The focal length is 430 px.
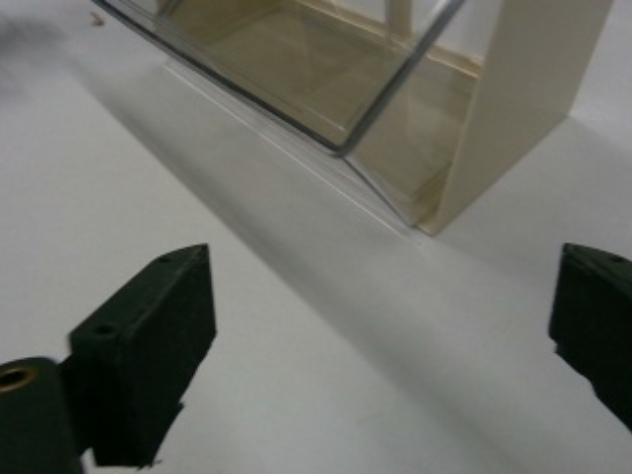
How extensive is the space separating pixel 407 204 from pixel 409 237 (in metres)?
0.017

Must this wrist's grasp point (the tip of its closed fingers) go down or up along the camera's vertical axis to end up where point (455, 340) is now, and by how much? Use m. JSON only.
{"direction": "down", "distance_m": 0.035}

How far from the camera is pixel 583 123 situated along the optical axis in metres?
0.236

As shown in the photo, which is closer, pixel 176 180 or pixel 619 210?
pixel 619 210

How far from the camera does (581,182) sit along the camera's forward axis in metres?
0.209

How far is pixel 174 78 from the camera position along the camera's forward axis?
1.057 feet

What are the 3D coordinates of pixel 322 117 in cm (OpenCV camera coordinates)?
(0.2, -3.8, 13.7)

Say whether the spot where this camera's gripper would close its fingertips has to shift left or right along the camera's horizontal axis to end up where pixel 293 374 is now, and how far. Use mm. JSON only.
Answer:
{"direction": "left", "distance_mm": 25}

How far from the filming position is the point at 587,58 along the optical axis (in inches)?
8.39

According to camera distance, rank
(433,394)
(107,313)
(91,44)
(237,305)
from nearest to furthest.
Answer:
(107,313), (433,394), (237,305), (91,44)

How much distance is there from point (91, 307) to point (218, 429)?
8.8 centimetres

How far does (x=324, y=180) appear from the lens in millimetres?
233

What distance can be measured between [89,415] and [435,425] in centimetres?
11.9

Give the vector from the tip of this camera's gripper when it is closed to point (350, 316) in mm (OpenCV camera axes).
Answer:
(-1, 27, 69)

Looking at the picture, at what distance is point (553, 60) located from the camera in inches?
7.29

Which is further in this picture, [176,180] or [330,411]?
[176,180]

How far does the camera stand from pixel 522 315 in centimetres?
17.0

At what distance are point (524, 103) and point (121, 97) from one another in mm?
266

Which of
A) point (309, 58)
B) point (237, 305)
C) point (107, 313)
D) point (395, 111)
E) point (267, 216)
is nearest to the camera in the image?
point (107, 313)

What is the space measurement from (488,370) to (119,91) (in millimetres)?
304

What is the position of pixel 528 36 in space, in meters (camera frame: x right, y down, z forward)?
(0.081, -0.076, 0.157)

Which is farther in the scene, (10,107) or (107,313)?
(10,107)

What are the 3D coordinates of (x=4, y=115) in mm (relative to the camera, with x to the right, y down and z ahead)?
(-221, -87, 318)

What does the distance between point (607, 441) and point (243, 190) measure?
19.3cm

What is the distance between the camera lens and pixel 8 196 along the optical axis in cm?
26.0

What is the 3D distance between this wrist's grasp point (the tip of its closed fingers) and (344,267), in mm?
85

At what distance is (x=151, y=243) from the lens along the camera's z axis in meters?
0.222
